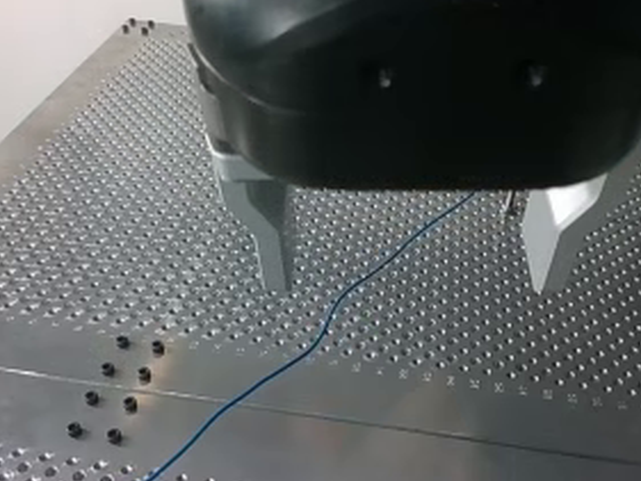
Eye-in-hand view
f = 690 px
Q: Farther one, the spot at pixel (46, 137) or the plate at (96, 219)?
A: the spot at pixel (46, 137)
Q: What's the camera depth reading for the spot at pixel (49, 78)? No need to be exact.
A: about 177cm
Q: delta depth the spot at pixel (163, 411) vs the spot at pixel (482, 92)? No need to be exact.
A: about 46cm
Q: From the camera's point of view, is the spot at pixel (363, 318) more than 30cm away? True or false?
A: true
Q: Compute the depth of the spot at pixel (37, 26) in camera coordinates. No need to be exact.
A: about 169cm
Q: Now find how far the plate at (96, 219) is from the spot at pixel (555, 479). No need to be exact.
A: about 50cm
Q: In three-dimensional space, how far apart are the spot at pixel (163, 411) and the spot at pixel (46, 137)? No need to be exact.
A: about 45cm
